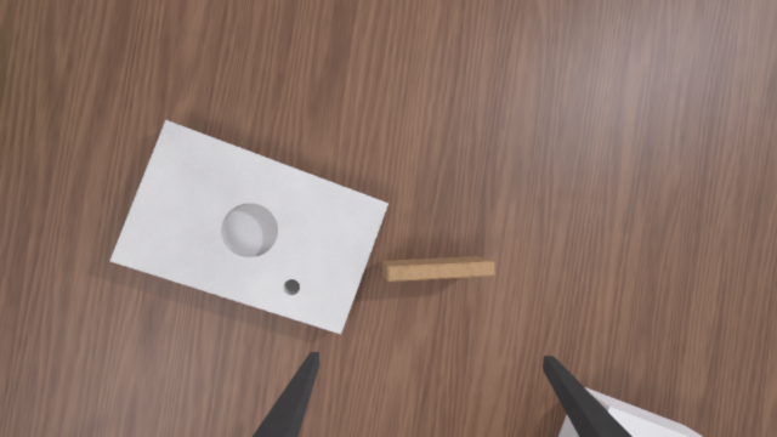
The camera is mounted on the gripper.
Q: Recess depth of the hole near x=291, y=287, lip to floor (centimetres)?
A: 1 centimeter
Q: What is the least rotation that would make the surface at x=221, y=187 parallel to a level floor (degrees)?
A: 0°
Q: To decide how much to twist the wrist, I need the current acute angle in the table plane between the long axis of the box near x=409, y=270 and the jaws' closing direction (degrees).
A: 2°
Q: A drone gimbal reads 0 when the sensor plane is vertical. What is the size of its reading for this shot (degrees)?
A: 82°
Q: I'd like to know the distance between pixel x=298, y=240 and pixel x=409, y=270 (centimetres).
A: 5 centimeters
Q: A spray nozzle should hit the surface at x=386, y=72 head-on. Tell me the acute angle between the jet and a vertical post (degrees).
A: 0°
